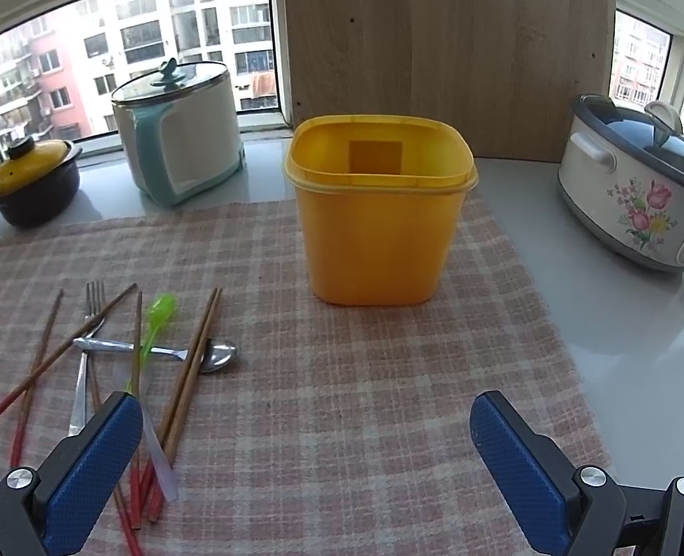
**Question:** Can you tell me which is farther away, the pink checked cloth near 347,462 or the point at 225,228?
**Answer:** The point at 225,228 sits farther back.

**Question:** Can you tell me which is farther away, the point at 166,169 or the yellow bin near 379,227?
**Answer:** The point at 166,169 sits farther back.

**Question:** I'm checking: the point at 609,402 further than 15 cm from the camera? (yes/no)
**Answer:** Yes.

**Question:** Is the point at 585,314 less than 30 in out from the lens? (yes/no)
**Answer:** Yes.

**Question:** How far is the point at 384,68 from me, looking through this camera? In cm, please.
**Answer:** 49.4 cm from the camera.

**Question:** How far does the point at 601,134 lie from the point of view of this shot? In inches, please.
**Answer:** That's 14.1 in.

